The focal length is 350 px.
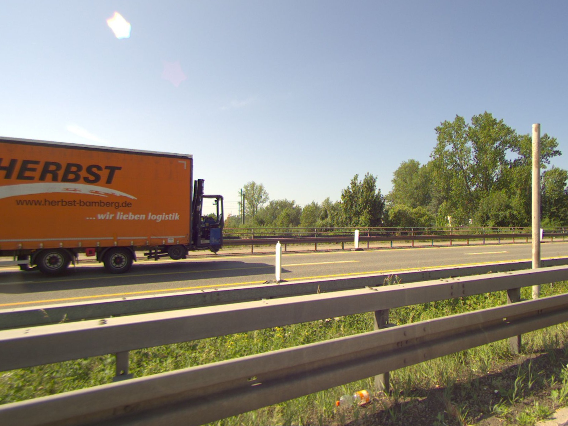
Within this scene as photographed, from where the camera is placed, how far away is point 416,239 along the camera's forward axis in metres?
27.7

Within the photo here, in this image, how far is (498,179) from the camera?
52.8m

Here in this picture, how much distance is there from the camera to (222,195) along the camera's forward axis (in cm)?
1395

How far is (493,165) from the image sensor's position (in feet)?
161

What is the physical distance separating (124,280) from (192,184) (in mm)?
4053

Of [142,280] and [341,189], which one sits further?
[341,189]

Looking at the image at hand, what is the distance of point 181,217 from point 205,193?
1.20 metres

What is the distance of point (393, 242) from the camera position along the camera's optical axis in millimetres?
24334

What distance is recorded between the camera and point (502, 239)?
28860 mm

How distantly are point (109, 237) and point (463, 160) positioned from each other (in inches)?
2068

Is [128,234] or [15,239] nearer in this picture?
[15,239]

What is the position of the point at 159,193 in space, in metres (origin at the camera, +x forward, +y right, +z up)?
(12.51, -4.37, 0.65)

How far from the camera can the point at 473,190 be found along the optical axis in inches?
2080

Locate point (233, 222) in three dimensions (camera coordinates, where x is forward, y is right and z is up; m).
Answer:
(14.07, -2.01, -0.38)

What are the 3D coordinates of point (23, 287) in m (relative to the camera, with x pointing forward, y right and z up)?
(9.59, -6.91, -1.91)

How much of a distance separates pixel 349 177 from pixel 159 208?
2384 centimetres

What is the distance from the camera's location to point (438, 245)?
23.2 meters

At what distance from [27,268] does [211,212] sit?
21.6 feet

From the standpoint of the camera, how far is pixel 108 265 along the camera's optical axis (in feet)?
43.9

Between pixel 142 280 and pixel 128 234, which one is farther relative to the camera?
pixel 128 234

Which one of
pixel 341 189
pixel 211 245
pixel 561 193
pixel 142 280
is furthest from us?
pixel 561 193

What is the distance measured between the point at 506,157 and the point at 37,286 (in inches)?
2549

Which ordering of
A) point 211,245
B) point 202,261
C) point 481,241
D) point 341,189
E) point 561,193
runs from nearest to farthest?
1. point 211,245
2. point 202,261
3. point 481,241
4. point 341,189
5. point 561,193
